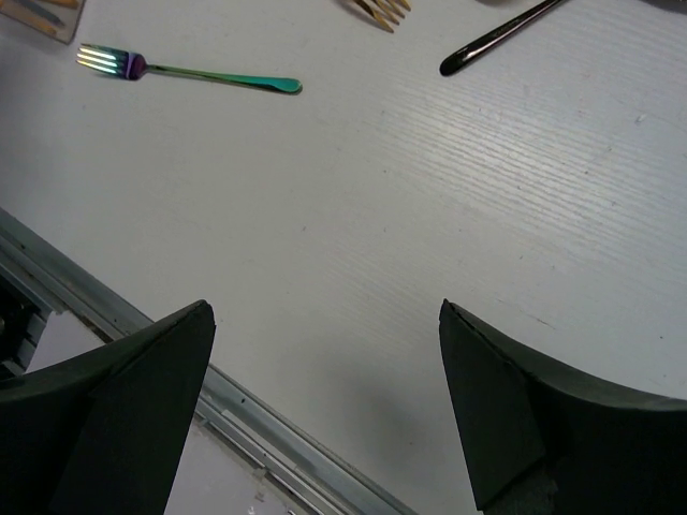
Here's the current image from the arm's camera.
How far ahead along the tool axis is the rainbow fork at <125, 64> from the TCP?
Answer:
Along where the gripper points, the separation between its tips and the rainbow fork at <125, 64> is 28.0cm.
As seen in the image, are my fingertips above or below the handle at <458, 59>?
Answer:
In the image, the fingertips are below the handle at <458, 59>.
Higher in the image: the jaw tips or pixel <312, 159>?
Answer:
In the image, pixel <312, 159> appears higher than the jaw tips.
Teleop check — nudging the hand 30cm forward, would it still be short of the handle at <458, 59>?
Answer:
No
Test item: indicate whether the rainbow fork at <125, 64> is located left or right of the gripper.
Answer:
To bring the tool in line with the rainbow fork at <125, 64>, nudge it left.
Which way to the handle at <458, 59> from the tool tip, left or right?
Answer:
The handle at <458, 59> lies to the gripper's right.
